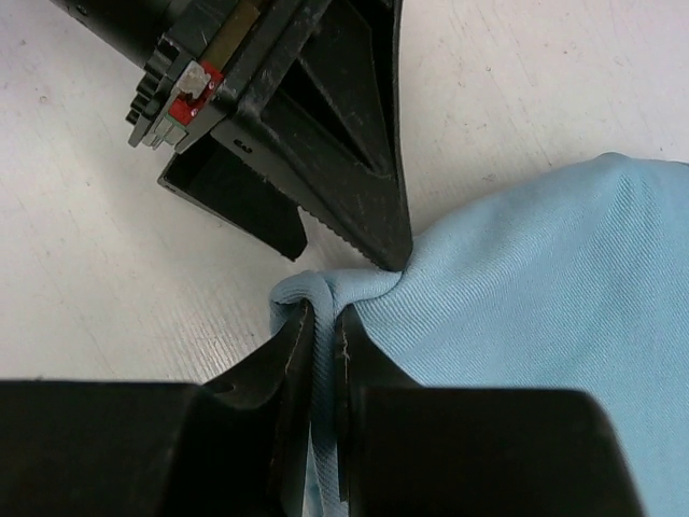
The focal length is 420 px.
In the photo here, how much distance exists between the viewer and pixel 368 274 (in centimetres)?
14.9

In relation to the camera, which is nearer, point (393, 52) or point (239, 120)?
point (239, 120)

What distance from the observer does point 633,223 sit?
179 mm

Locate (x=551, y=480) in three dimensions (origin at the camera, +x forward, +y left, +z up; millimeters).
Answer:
(29, -14, -15)

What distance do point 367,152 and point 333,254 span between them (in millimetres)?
127

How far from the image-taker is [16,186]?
9.44 inches

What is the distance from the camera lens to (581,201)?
17.4 cm

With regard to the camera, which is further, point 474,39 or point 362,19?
point 474,39

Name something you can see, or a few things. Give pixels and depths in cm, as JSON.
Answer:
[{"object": "cloth", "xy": [538, 323], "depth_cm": 18.3}]

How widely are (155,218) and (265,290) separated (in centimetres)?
7.7

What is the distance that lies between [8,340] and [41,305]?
27 mm

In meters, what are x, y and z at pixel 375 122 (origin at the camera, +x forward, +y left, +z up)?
(0.133, -0.010, 0.045)

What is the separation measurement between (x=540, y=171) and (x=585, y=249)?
0.10 m

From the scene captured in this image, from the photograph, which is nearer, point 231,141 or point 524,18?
point 231,141

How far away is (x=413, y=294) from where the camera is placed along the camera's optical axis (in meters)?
0.15

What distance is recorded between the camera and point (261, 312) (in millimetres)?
250

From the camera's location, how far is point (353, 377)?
3.23 inches

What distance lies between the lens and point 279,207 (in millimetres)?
217
